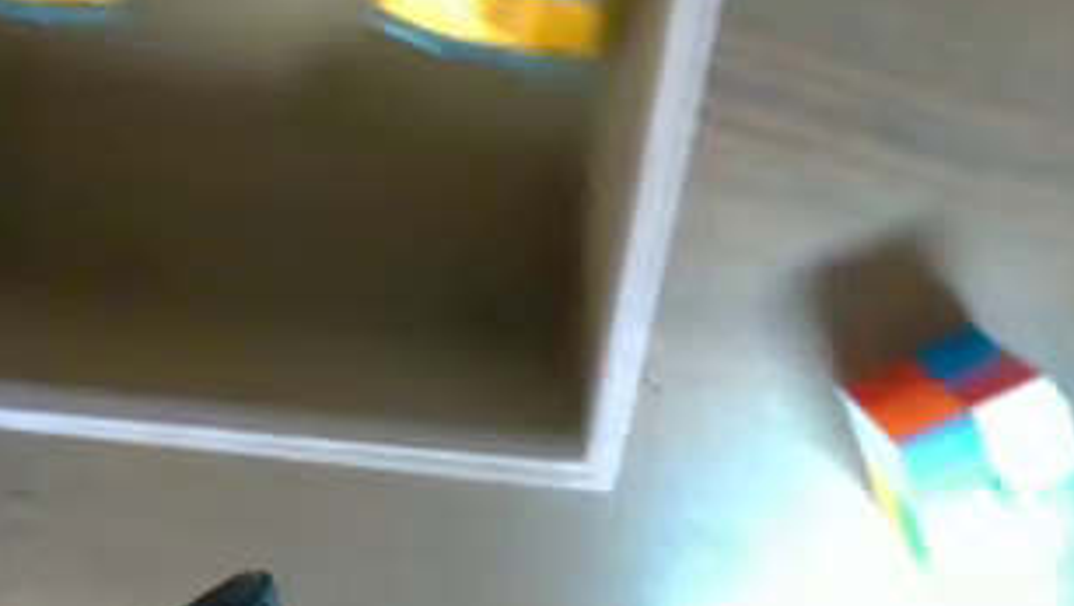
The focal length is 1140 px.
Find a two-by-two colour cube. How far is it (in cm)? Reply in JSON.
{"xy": [967, 429], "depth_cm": 31.8}
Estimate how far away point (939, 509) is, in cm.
32.0
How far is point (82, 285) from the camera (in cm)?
29.8
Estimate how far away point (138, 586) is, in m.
0.322
